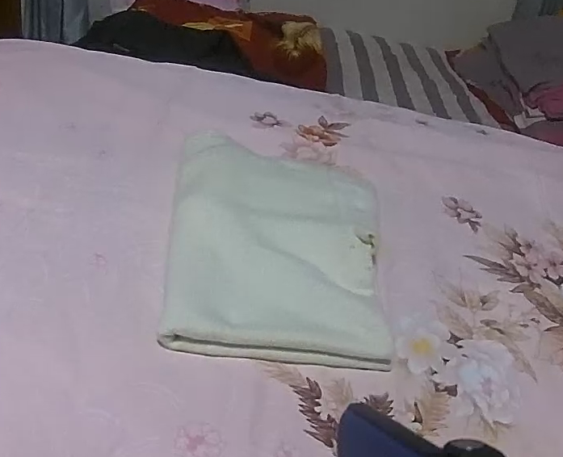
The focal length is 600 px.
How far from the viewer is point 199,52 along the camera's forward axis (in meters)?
1.404

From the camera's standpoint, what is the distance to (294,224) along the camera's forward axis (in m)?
0.530

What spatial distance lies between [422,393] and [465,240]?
237 millimetres

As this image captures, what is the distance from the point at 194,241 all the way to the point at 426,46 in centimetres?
195.4

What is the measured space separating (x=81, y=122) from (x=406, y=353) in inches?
18.05

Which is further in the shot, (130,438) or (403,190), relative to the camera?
(403,190)

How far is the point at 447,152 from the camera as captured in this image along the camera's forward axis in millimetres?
801

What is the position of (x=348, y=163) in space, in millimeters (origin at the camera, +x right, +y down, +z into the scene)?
(81, -77, 712)

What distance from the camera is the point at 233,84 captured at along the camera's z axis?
844mm

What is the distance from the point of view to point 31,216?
52.2 cm

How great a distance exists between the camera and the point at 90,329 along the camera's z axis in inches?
16.81

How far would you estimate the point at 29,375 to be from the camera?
0.380 m

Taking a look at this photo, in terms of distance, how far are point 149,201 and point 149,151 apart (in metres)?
0.099

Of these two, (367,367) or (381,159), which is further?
(381,159)

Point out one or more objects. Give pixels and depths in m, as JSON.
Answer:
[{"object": "striped pillow", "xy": [402, 71], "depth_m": 1.910}, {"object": "small cream-white garment", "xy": [276, 253], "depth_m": 0.498}]

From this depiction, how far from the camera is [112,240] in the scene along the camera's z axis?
0.517 m

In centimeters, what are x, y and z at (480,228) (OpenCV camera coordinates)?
(22.7, -0.2, 65.5)

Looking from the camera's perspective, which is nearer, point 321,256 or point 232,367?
point 232,367
